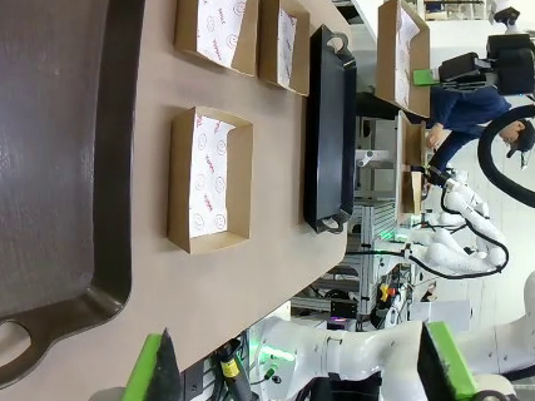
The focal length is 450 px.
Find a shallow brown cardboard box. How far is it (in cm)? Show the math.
Location: (239, 137)
Opposite edges: (208, 251), (213, 109)
Span in pixels = sqrt((213 - 208)^2 + (251 - 109)^2) = 142 px
True span ≈ 15.9 cm
Depth = focal length * true span / span in pixels = 450 * 15.9 / 142 = 50.4 cm
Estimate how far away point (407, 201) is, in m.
2.53
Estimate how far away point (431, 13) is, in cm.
399.6
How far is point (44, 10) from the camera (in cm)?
26.2
